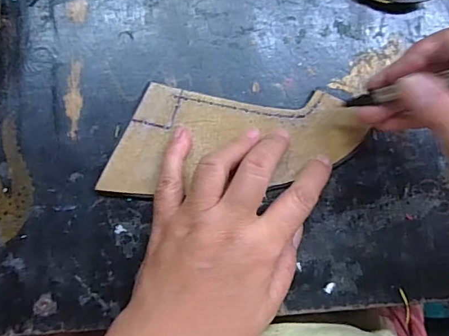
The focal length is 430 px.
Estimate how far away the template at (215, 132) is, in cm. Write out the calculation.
Endpoints: (119, 139), (354, 149)
Real size ≈ 15.6 cm
Apparent size = √((354 − 119)² + (149 − 139)²) = 235 px
Distance = focal length × real size / apparent size = 430 × 15.6 / 235 = 28.5 cm
